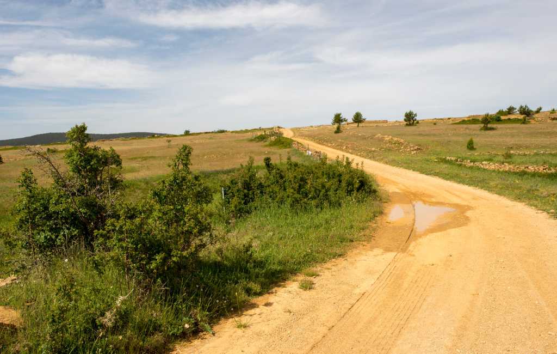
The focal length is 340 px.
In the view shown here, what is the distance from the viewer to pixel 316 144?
45.3m

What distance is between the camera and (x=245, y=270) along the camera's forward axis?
245 inches

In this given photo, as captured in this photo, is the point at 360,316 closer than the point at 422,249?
Yes

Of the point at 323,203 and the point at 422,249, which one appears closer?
the point at 422,249

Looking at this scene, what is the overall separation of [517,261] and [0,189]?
28.1m

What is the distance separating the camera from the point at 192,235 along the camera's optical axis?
5266 mm

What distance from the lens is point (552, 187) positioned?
1399 centimetres

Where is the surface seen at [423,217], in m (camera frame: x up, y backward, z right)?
(-1.25, -10.57, 4.48)

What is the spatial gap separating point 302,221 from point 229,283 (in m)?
4.19

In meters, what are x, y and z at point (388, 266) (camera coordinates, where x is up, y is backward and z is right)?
(-1.74, -6.69, 2.14)

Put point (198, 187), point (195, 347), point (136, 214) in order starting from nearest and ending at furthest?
point (195, 347) → point (136, 214) → point (198, 187)

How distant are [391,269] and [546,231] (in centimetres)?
482

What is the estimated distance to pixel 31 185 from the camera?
21.0 ft

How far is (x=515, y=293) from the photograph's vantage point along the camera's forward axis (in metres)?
5.30

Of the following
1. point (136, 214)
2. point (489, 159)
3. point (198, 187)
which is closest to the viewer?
point (136, 214)

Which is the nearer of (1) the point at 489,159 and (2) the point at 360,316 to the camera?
(2) the point at 360,316

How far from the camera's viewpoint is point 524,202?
38.4 feet

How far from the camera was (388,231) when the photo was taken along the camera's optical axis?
362 inches

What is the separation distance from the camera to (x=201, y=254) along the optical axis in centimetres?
643

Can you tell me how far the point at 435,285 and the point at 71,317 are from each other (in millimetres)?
5285

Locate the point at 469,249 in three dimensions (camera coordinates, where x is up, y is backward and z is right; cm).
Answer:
(-156, -741, 413)

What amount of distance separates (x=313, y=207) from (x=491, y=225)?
4.91 m

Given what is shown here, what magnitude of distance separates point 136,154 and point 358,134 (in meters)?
33.6
